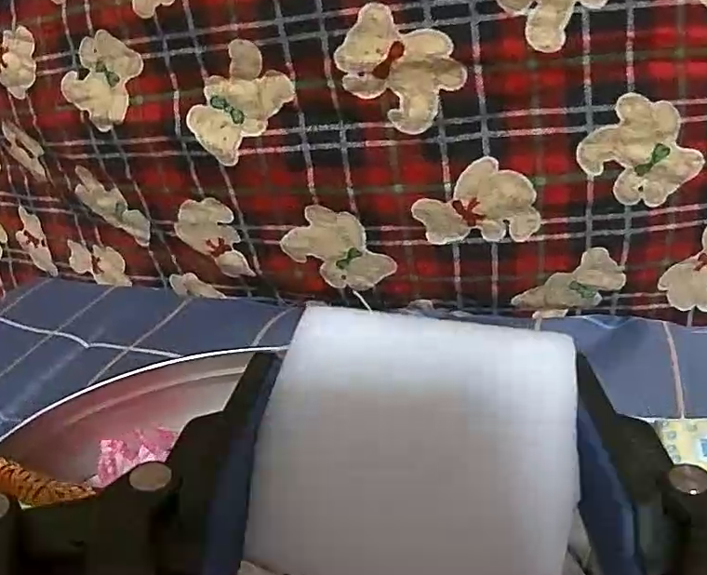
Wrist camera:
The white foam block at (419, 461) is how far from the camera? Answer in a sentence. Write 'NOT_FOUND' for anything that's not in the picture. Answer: It's roughly 9.3 cm from the lens.
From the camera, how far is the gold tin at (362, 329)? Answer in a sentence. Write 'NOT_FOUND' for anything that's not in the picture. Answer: NOT_FOUND
